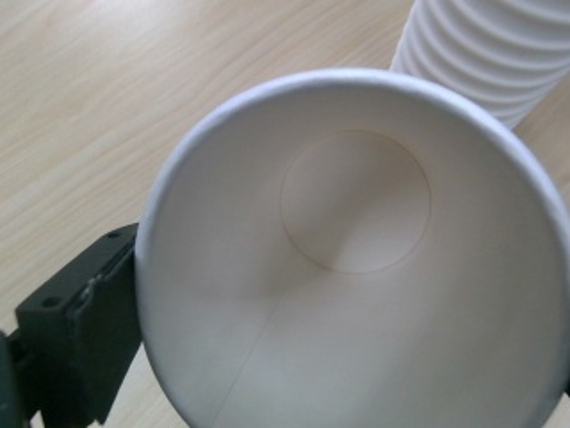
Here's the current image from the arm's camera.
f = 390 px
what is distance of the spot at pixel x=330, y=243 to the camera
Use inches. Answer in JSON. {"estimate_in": 5.0}
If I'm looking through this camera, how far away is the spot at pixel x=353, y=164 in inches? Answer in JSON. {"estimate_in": 4.5}
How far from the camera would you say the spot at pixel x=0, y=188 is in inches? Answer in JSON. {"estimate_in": 9.3}
